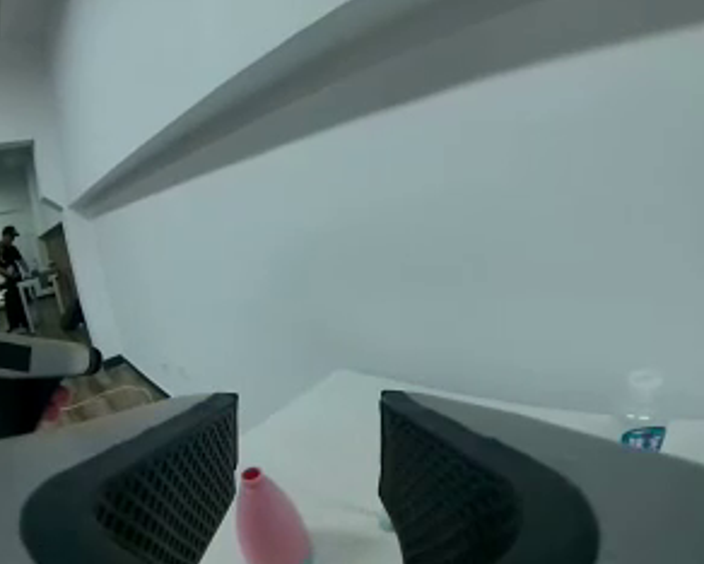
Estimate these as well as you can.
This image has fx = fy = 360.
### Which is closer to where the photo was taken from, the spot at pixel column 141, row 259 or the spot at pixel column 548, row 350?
The spot at pixel column 548, row 350.

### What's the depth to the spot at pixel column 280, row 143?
0.880 m.

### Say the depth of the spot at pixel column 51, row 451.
0.061 m.

